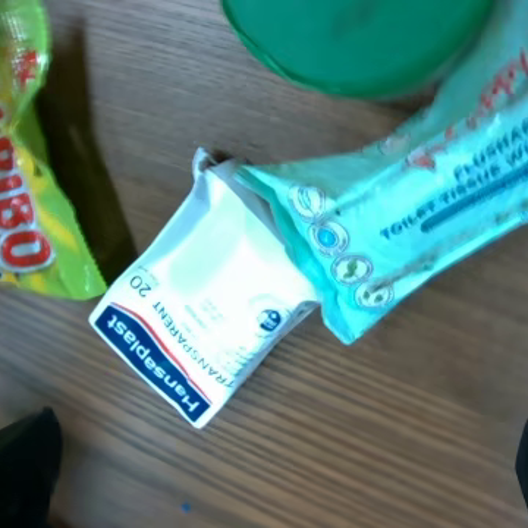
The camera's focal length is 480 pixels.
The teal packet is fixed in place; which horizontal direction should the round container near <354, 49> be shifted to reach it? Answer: Right.
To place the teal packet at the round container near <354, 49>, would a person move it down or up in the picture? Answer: Up.
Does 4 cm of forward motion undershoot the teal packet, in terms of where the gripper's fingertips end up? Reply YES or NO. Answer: YES.
